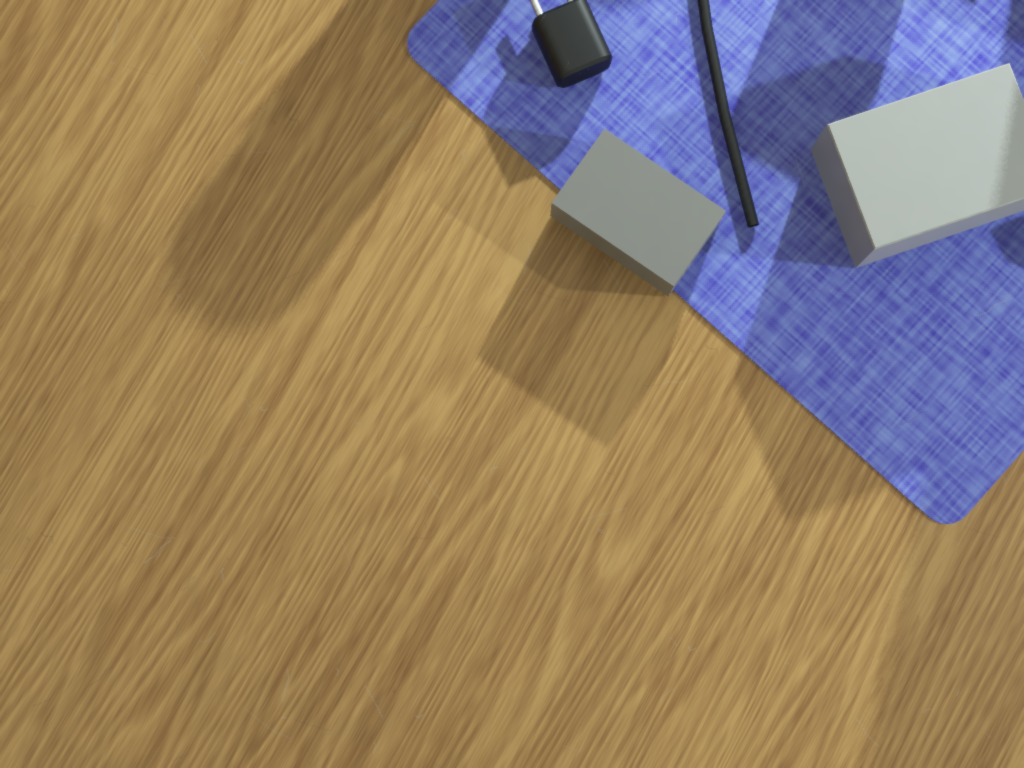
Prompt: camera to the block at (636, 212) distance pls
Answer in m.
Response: 0.893

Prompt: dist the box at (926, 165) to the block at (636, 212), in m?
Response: 0.153

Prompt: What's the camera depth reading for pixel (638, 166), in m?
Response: 0.896

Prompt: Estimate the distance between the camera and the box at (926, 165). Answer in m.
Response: 0.876

